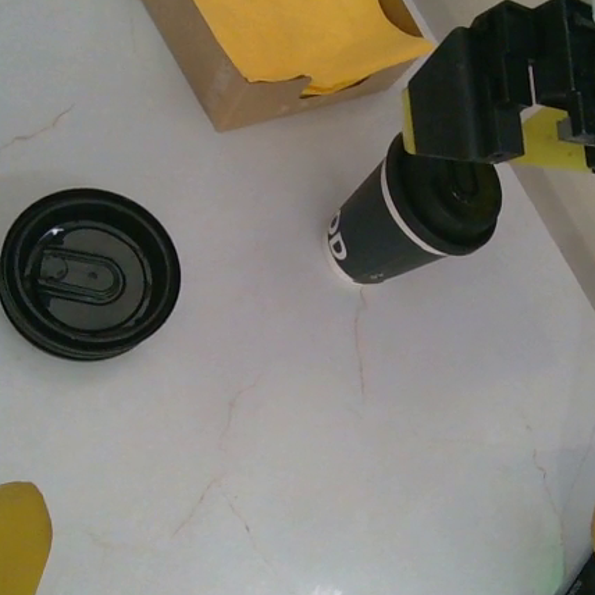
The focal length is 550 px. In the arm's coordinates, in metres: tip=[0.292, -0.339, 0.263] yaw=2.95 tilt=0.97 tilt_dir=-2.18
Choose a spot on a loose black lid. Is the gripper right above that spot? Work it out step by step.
Loose black lid: at (88, 273)
Going straight down, the gripper lands at: (89, 530)
Gap right in the picture ≈ -0.025 m
Gap up in the picture ≈ 0.131 m
Picture right, in the arm's axes = (cos(yaw), sin(yaw)) = (cos(2.95), sin(2.95)) = (-0.982, 0.190)
Picture up, in the arm's axes = (-sin(yaw), cos(yaw)) = (-0.190, -0.982)
Move = gap right × picture right + gap up × picture up = -0.025 × (-0.982, 0.190) + 0.131 × (-0.190, -0.982) = (0.000, -0.133) m
Goal = tip + move = (0.292, -0.339) + (0.000, -0.133) = (0.292, -0.472) m
Distance to move = √(0.000² + (-0.133)²) = 0.133 m
Lined up (within 0.02 m)? 0.133 ≥ 0.02, so no
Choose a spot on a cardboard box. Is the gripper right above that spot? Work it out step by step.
Cardboard box: at (230, 96)
Going straight down, the gripper lands at: (89, 530)
Gap right in the picture ≈ 0.045 m
Gap up in the picture ≈ 0.282 m
Picture right, in the arm's axes = (cos(yaw), sin(yaw)) = (cos(2.95), sin(2.95)) = (-0.982, 0.190)
Picture up, in the arm's axes = (-sin(yaw), cos(yaw)) = (-0.190, -0.982)
Move = gap right × picture right + gap up × picture up = 0.045 × (-0.982, 0.190) + 0.282 × (-0.190, -0.982) = (-0.098, -0.268) m
Goal = tip + move = (0.292, -0.339) + (-0.098, -0.268) = (0.194, -0.607) m
Distance to move = √((-0.098)² + (-0.268)²) = 0.285 m
Lined up (within 0.02 m)? 0.285 ≥ 0.02, so no
